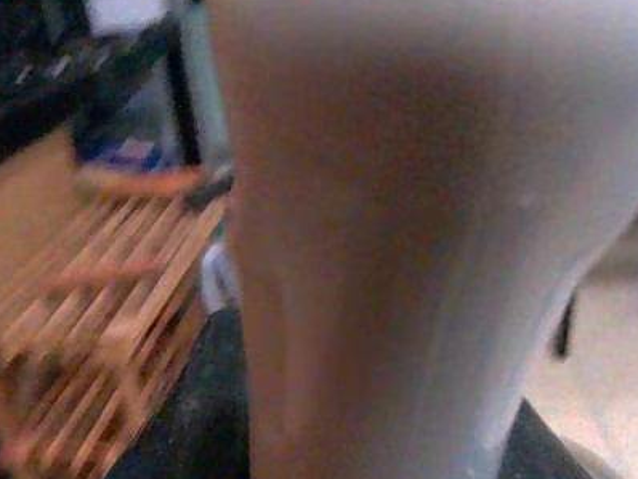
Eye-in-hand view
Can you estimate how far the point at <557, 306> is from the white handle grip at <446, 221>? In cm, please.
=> 1.7 cm
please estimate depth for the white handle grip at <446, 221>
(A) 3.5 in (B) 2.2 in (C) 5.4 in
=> (B) 2.2 in
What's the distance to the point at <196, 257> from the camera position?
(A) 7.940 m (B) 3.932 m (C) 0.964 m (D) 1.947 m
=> (C) 0.964 m
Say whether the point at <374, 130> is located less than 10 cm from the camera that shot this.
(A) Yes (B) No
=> (A) Yes
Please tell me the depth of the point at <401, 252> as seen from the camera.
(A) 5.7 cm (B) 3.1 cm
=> (A) 5.7 cm
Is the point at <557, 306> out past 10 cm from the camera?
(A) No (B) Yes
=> (A) No
